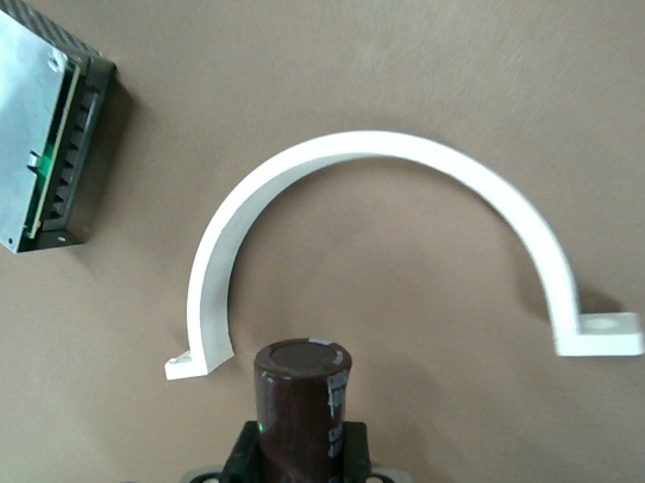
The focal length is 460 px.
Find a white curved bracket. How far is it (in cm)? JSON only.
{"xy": [364, 148], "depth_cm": 16.8}
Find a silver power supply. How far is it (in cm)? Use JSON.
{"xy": [19, 130], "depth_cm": 20.3}
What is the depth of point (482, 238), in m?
0.180
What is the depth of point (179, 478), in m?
0.267
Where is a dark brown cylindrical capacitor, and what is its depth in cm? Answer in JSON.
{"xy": [301, 416], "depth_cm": 12.9}
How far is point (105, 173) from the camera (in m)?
0.238
